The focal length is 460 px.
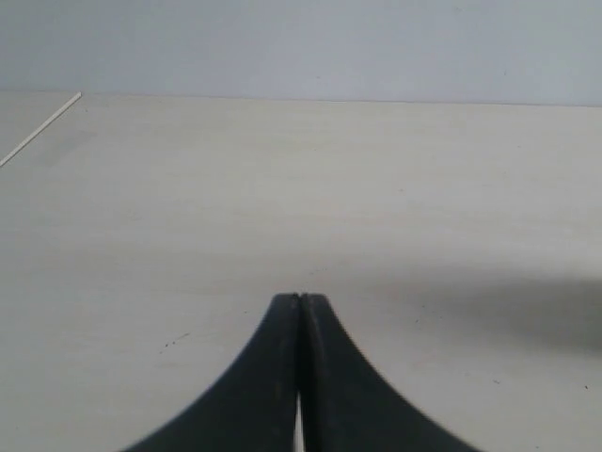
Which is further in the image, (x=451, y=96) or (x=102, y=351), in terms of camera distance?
(x=451, y=96)

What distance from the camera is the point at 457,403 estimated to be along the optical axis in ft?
0.937

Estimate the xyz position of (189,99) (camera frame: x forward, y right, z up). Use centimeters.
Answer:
(66.9, -15.8, 15.2)

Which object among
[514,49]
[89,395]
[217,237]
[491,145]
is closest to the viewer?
[89,395]

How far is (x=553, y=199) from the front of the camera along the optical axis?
1.515 ft

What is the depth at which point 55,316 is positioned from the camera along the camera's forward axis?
1.129 ft

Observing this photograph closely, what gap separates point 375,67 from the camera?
63.1 centimetres

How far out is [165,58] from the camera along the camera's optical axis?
0.645 meters

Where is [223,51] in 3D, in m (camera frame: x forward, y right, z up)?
(0.632, -0.103, 0.209)

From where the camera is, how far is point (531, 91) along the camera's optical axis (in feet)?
2.084

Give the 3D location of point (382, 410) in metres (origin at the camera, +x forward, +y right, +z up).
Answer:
(0.069, 0.012, -0.030)

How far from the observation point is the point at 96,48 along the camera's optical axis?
2.113 feet

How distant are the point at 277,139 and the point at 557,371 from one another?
14.85 inches

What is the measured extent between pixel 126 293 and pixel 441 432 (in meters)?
0.338

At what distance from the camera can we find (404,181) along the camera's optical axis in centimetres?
49.1

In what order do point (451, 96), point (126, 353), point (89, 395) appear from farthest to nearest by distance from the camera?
point (451, 96)
point (126, 353)
point (89, 395)

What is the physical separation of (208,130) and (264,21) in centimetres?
16.1

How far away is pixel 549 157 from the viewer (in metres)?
0.527

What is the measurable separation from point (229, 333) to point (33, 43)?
54.8 cm

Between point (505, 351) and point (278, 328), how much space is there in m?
0.273

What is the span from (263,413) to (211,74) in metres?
0.636

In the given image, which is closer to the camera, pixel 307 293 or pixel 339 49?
pixel 307 293

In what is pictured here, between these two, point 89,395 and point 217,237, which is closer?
point 89,395
